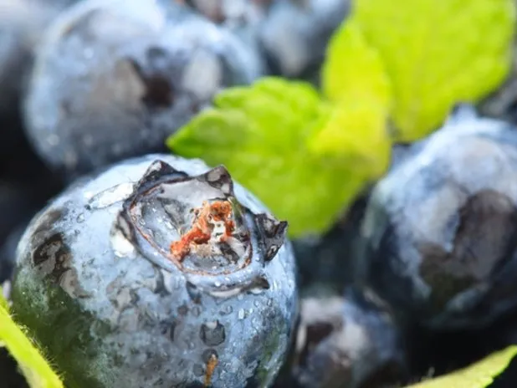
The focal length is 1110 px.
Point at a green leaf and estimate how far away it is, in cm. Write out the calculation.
Position in the image: (291, 149)
Endpoints: (189, 122), (381, 172)
Span in the image = √((381 - 189)² + (172 - 122)²) = 198 px
Real span ≈ 1.4 cm
Depth = focal length · real span / span in the image = 1110 · 1.4 / 198 = 7.8 cm
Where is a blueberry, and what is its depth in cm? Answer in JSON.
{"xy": [460, 223], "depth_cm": 7.3}
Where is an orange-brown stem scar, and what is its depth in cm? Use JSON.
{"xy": [204, 227], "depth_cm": 6.1}
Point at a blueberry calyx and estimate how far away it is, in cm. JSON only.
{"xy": [194, 227], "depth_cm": 6.1}
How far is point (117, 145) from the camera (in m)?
0.079
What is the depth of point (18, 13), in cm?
9.1
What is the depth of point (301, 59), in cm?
9.6
